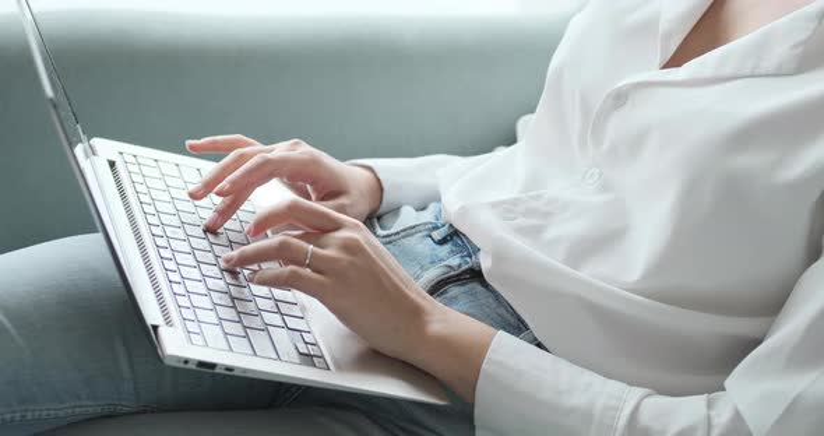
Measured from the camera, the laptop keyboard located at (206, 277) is 1153 mm away.
